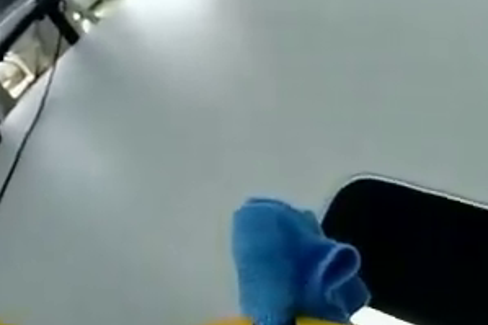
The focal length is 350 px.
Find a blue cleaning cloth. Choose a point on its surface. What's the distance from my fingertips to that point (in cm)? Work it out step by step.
Where the fingertips would meet: pixel (290, 306), depth ≈ 12.8 cm
Blue cleaning cloth: pixel (297, 271), depth ≈ 11.1 cm
Forward = object depth - fingertip depth = 11.1 - 12.8 = -1.7 cm
Right of the fingertips ≈ 0.1 cm
Down from the fingertips ≈ -2.0 cm
Distance = √(forward² + right² + down²) = √((-1.7)² + 0.1² + (-2.0)²) = 2.6 cm
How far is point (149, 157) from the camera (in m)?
0.240
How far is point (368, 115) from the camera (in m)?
0.193
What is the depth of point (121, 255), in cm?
19.3
